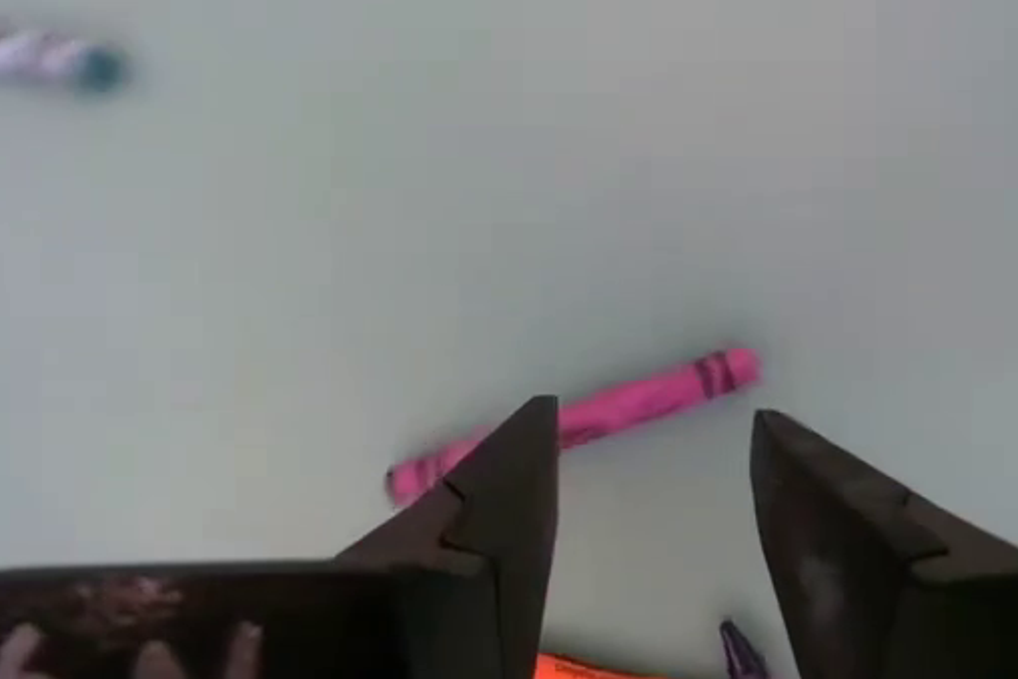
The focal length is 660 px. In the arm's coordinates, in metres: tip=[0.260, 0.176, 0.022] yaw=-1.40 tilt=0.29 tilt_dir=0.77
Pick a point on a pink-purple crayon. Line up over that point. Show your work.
Pink-purple crayon: at (572, 423)
Spot straight below the gripper: (661, 418)
Gap right in the image ≈ -0.016 m
Gap up in the image ≈ -0.001 m
Image right, in the arm's axes = (cos(yaw), sin(yaw)) = (cos(-1.40), sin(-1.40)) = (0.170, -0.985)
Image up, in the arm's axes = (-sin(yaw), cos(yaw)) = (0.985, 0.170)
Move = gap right × image right + gap up × image up = -0.016 × (0.170, -0.985) + (-0.001) × (0.985, 0.170) = (-0.004, 0.016) m
Goal = tip + move = (0.260, 0.176) + (-0.004, 0.016) = (0.256, 0.192) m
Distance to move = √((-0.004)² + 0.016²) = 0.016 m
Lined up already (within 0.02 m)? 0.016 < 0.02, so yes
